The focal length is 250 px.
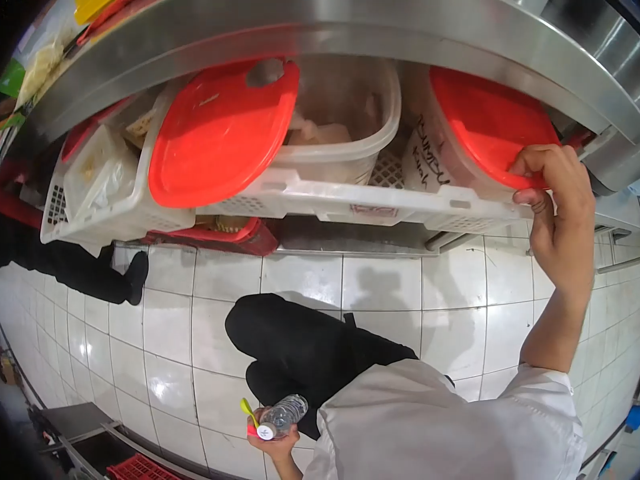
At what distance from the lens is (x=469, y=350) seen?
762 millimetres

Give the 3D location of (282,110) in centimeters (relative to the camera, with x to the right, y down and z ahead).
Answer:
(-2.8, -9.0, 15.4)

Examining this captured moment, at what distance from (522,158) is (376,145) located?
12.8 centimetres

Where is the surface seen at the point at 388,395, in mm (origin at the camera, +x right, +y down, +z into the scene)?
(113, 273, 354)

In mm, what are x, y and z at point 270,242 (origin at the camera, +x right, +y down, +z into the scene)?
(-133, 6, 648)

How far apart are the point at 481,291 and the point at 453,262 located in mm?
183

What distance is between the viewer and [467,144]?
16.3 cm

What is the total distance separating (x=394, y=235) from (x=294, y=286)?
0.40 meters

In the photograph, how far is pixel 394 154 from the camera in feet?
1.21

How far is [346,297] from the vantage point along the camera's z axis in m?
0.86

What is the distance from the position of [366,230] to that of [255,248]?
1.082 feet

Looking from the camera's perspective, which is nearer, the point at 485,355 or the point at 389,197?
the point at 389,197

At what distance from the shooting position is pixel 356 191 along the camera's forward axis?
0.647 ft

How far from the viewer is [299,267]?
2.891ft

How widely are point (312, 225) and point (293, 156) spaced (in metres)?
0.56

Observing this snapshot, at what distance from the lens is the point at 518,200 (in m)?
0.16

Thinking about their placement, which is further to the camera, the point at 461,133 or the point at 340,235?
the point at 340,235

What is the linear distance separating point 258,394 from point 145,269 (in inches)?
28.60

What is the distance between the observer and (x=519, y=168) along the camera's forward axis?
0.15 m

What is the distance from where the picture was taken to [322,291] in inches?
33.96
